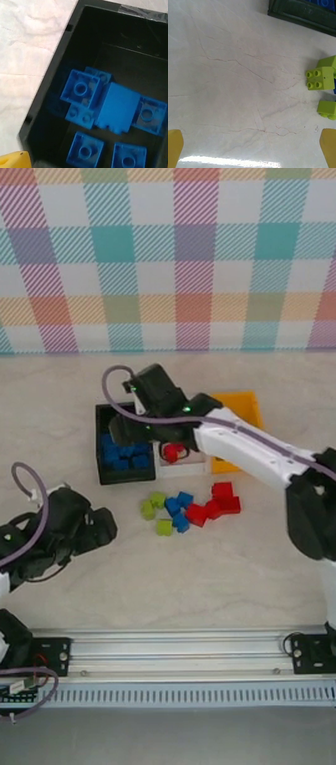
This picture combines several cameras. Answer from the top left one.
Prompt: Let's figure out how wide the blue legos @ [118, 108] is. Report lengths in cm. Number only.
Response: 3.3

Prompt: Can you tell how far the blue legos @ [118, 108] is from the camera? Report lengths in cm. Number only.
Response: 19.1

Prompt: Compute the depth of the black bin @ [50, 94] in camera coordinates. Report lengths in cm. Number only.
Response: 18.5

